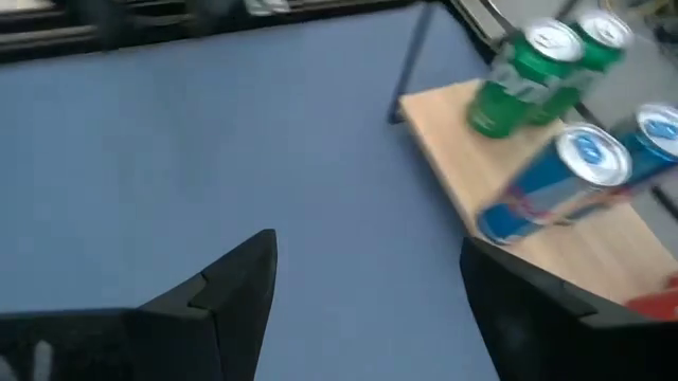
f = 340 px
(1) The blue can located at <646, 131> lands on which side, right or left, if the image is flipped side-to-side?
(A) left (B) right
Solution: A
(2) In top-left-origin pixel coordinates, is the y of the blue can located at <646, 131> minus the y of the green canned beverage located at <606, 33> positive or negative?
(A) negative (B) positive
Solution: B
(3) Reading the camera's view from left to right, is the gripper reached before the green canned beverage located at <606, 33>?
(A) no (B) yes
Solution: B
